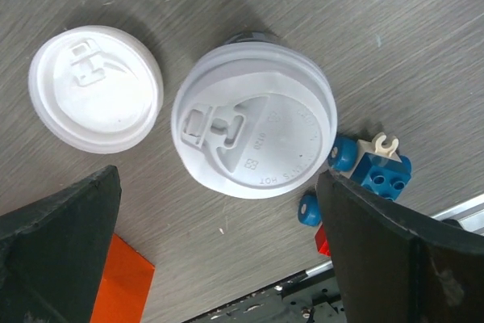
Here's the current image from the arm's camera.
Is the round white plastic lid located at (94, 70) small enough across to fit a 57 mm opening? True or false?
false
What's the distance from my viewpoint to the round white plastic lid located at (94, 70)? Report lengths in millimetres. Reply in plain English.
Somewhere near 247 mm.
